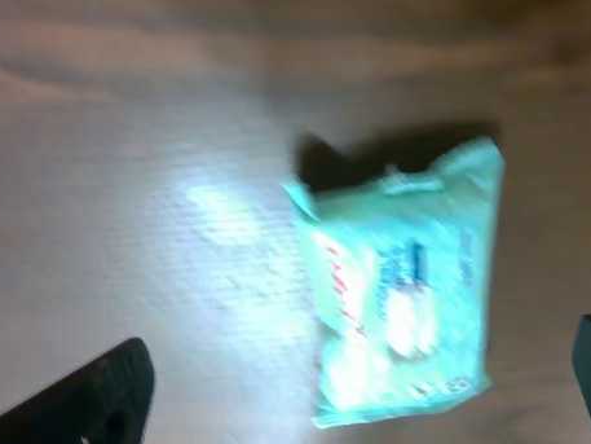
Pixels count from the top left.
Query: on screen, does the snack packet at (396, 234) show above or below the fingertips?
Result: The snack packet at (396, 234) appears above the fingertips in the 2D image.
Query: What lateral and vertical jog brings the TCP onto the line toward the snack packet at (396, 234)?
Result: The planar move that aligns the end effector with the snack packet is 1.7cm to the right and 0.2cm up.
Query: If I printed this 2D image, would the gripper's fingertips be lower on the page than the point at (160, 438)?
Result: No.
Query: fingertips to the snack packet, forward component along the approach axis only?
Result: The forward distance from the fingertips along the gripper's pointing direction to the snack packet is 5.7cm.
